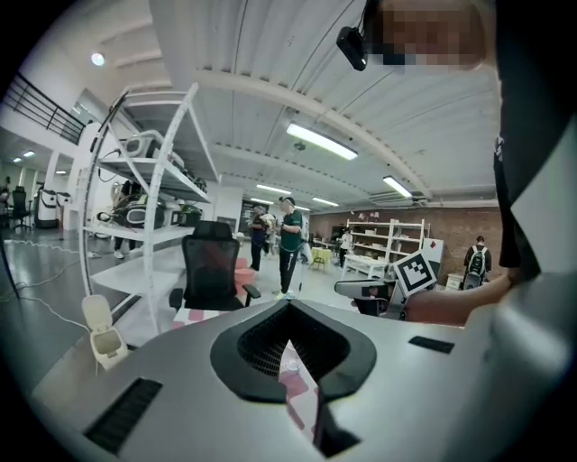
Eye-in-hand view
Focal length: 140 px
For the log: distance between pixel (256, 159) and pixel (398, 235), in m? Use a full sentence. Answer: The 3D distance between pixel (256, 159) and pixel (398, 235) comes to 4.785 m.
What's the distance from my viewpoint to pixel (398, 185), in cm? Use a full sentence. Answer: The estimated depth of pixel (398, 185) from the camera is 241.6 cm.
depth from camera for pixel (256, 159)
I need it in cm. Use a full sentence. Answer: The camera is separated from pixel (256, 159) by 313.8 cm.
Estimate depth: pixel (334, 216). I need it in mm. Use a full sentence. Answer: Looking through the camera, pixel (334, 216) is about 5477 mm away.
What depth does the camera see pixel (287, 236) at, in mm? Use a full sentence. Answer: The distance between the lens and pixel (287, 236) is 2155 mm.
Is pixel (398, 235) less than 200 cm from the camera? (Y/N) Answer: N.
